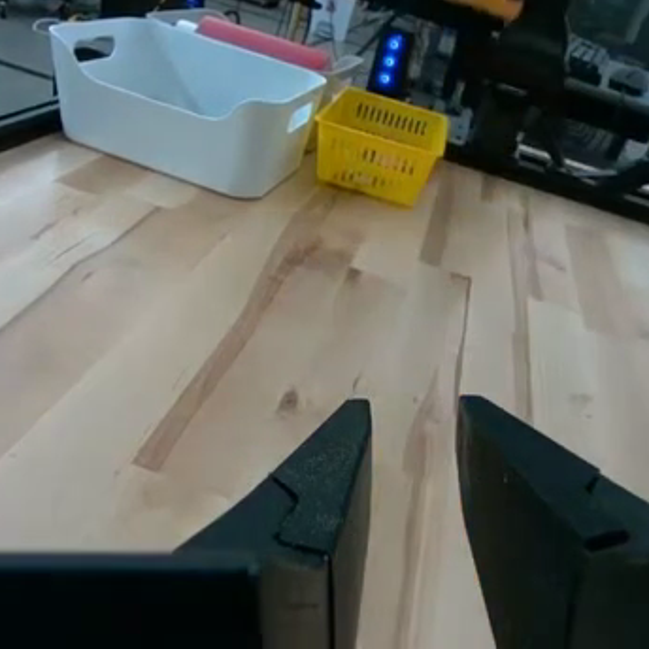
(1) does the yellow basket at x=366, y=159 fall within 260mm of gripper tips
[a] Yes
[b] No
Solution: b
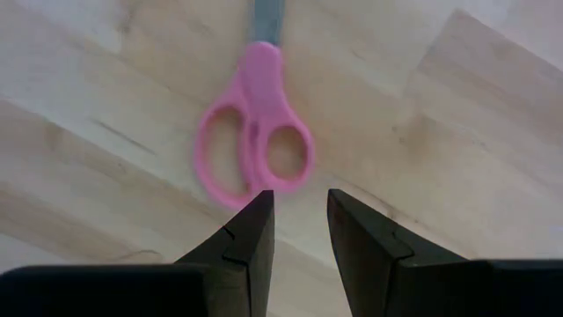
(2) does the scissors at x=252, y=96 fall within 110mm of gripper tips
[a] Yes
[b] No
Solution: a
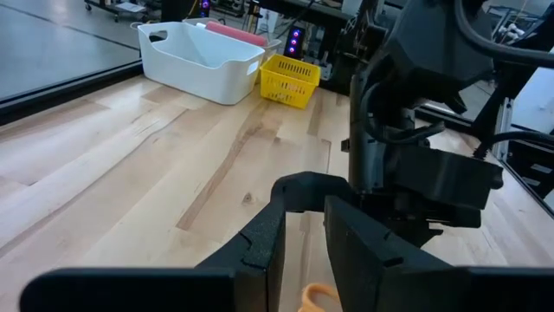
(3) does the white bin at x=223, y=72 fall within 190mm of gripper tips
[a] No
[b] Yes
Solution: a
